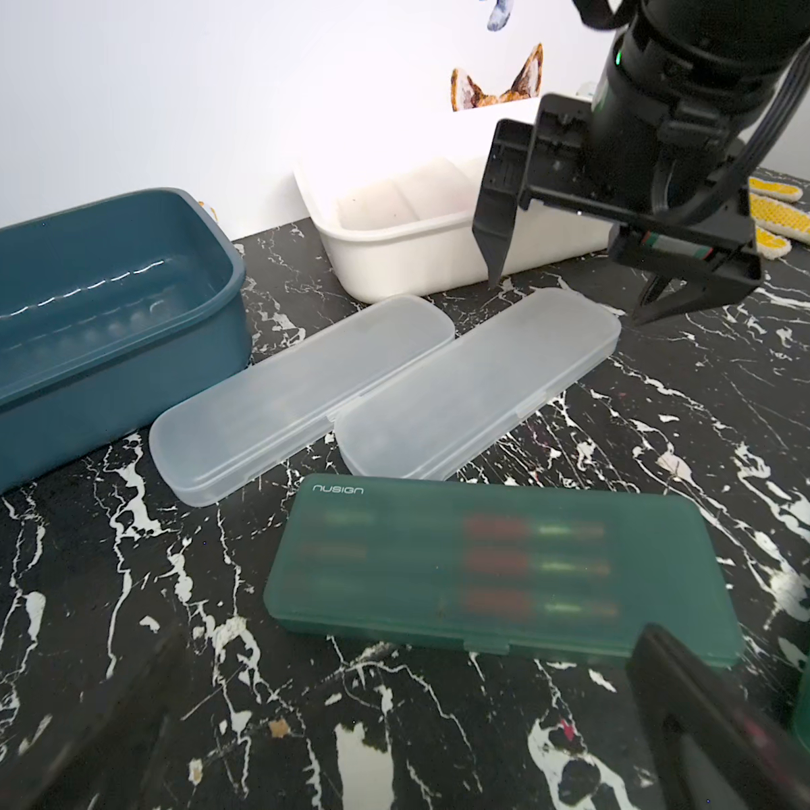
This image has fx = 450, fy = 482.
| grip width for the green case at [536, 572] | 7.1 cm |
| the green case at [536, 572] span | 19.5 cm |
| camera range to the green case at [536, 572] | 20.1 cm |
